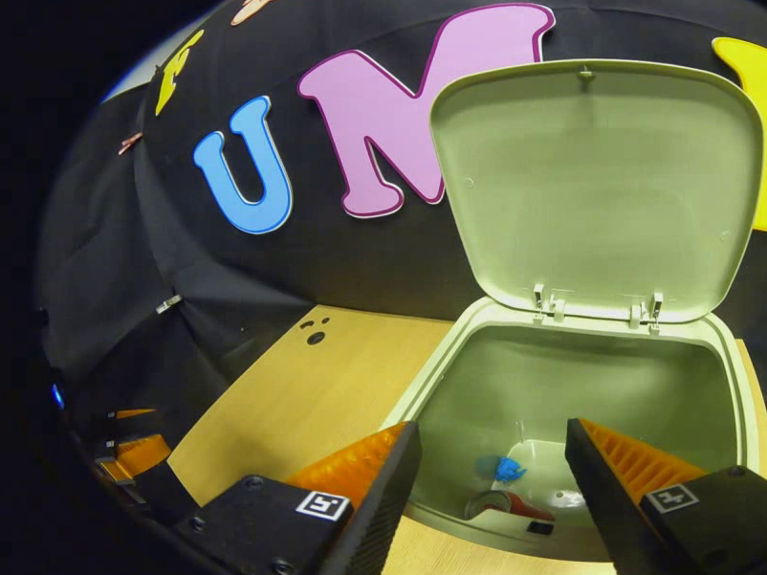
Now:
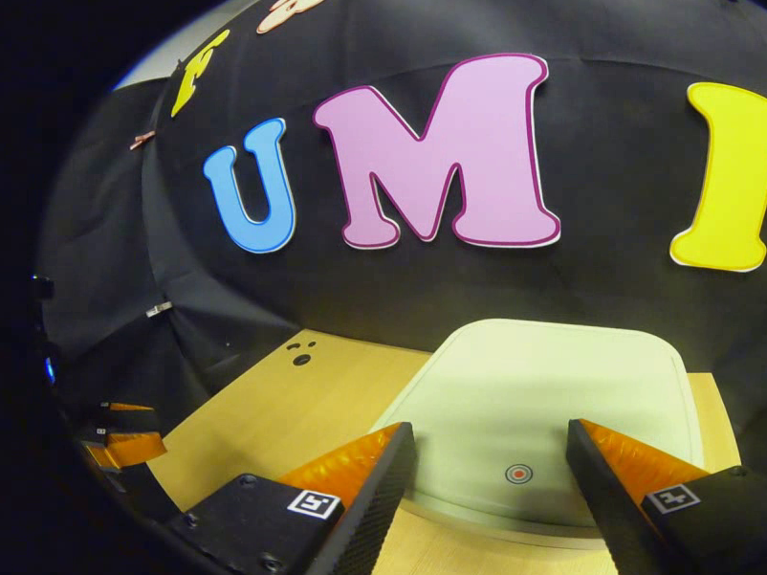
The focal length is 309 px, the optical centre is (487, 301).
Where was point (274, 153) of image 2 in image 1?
[262, 131]
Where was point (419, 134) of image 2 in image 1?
[414, 91]
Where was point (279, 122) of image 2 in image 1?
[264, 100]
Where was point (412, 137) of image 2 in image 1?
[407, 95]
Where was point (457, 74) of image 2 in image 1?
[451, 26]
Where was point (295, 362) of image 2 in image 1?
[309, 341]
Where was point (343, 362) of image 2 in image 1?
[358, 337]
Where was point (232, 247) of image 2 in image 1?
[233, 231]
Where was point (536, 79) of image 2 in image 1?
[541, 27]
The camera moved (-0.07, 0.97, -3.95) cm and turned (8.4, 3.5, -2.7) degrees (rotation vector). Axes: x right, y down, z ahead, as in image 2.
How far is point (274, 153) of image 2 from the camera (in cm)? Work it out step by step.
Same point in image 1: (262, 131)
Lens distortion: too large to triangulate
Estimated depth ≈ 38.9 cm
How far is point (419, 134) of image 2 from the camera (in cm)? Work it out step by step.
Same point in image 1: (414, 91)
Lens distortion: too large to triangulate
Estimated depth ≈ 34.6 cm
